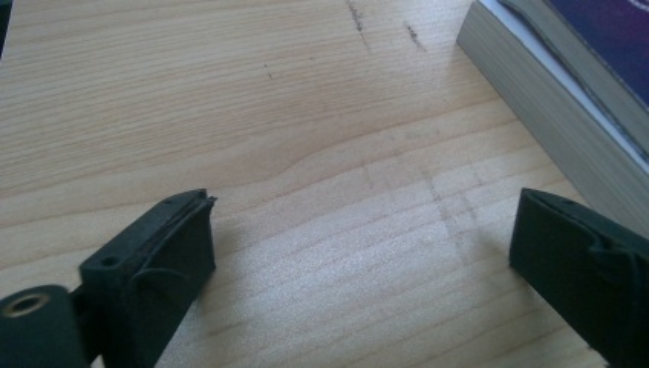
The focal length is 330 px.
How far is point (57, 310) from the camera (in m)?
0.05
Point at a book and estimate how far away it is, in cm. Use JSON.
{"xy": [588, 147], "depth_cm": 10.1}
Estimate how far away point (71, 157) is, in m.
0.12
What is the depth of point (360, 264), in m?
0.10
